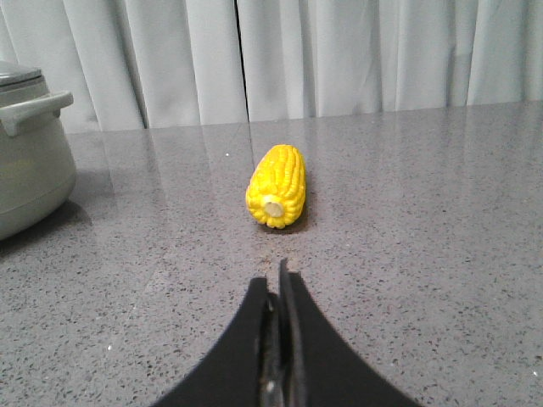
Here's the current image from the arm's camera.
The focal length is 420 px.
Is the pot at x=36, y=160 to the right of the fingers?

No

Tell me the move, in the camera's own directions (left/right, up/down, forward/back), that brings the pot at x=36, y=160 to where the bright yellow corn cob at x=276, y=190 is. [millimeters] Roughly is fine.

Right 215 millimetres, down 27 millimetres and back 35 millimetres

